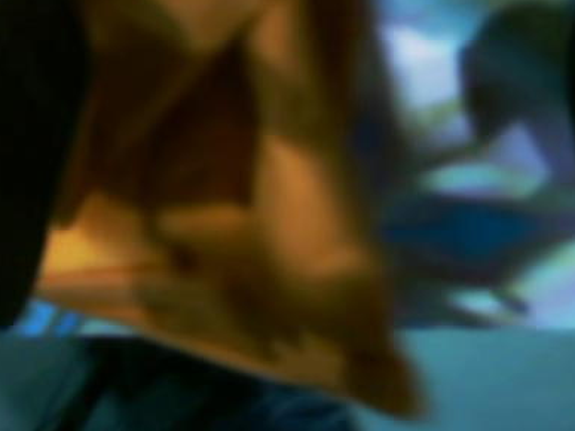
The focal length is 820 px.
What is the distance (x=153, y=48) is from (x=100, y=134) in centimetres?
2.1

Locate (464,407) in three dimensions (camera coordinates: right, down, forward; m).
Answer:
(0.245, 0.261, 1.167)

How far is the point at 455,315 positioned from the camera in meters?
0.168

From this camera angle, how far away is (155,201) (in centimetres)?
15.7

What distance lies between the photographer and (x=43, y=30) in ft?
0.305

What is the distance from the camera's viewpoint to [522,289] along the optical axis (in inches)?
6.30

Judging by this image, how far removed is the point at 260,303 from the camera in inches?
6.52

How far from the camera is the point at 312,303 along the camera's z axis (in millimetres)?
162

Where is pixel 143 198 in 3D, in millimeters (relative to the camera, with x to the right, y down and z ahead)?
(-28, -4, 157)

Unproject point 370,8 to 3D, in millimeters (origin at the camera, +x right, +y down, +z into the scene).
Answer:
(14, -35, 135)

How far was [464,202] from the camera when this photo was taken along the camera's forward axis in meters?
0.152

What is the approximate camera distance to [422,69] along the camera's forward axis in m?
0.140

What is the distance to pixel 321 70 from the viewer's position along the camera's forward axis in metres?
0.140

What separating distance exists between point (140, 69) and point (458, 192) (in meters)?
0.062

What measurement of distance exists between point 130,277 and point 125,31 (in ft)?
0.174
